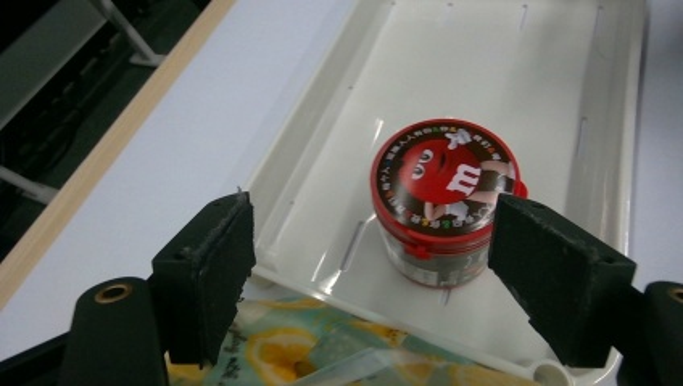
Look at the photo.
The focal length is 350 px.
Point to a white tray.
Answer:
[484, 73]
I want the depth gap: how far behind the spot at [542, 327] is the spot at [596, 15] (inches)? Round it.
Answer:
8 inches
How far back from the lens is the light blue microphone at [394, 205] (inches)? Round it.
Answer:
Not visible
